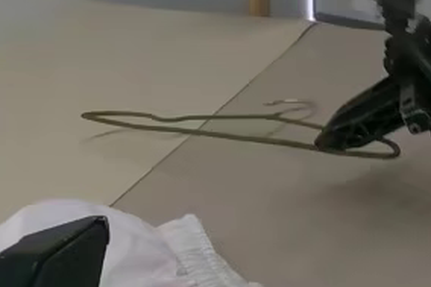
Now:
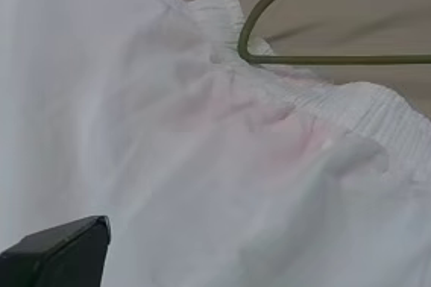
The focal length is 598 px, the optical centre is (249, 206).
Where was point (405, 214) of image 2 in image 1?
out of view
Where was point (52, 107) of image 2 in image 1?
out of view
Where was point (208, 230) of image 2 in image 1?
out of view
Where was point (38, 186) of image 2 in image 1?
out of view
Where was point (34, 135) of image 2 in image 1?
out of view
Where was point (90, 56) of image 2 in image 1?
out of view
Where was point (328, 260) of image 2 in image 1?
out of view
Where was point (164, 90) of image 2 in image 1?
out of view
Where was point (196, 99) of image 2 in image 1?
out of view
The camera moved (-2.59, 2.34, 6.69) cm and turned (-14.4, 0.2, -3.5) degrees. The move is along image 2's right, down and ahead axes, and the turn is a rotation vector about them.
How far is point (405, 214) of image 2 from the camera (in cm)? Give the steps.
In image 1: out of view, so can't triangulate
Estimated depth ≈ 21.9 cm
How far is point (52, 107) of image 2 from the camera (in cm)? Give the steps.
In image 1: out of view, so can't triangulate
Estimated depth ≈ 23.5 cm
